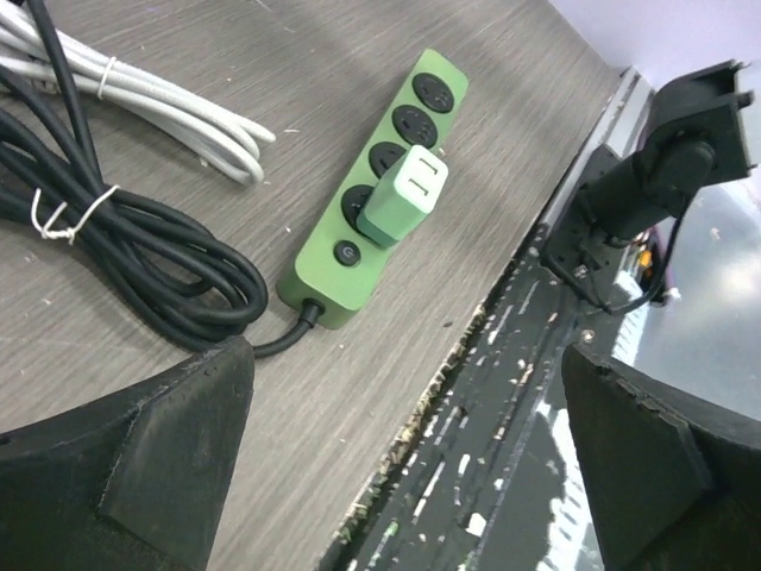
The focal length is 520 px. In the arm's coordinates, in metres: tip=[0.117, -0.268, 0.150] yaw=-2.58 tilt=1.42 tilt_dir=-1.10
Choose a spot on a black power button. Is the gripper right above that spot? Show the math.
Black power button: at (346, 250)
Spot straight below the gripper: (269, 445)
Offset right in the image ≈ 0.019 m
Offset up in the image ≈ 0.101 m
Image right, in the arm's axes = (cos(yaw), sin(yaw)) = (cos(-2.58), sin(-2.58)) = (-0.846, -0.533)
Image up, in the arm's axes = (-sin(yaw), cos(yaw)) = (0.533, -0.846)
Move = offset right × image right + offset up × image up = 0.019 × (-0.846, -0.533) + 0.101 × (0.533, -0.846) = (0.038, -0.096) m
New position = tip + move = (0.117, -0.268) + (0.038, -0.096) = (0.155, -0.364) m
Length of the move = √(0.038² + (-0.096)²) = 0.103 m
Lined up (within 0.02 m)? 0.103 ≥ 0.02, so no
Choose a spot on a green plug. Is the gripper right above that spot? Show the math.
Green plug: at (398, 207)
Spot straight below the gripper: (269, 445)
Offset right in the image ≈ 0.032 m
Offset up in the image ≈ 0.111 m
Image right, in the arm's axes = (cos(yaw), sin(yaw)) = (cos(-2.58), sin(-2.58)) = (-0.846, -0.533)
Image up, in the arm's axes = (-sin(yaw), cos(yaw)) = (0.533, -0.846)
Move = offset right × image right + offset up × image up = 0.032 × (-0.846, -0.533) + 0.111 × (0.533, -0.846) = (0.032, -0.111) m
New position = tip + move = (0.117, -0.268) + (0.032, -0.111) = (0.149, -0.379) m
Length of the move = √(0.032² + (-0.111)²) = 0.116 m
Lined up (within 0.02 m)? 0.116 ≥ 0.02, so no
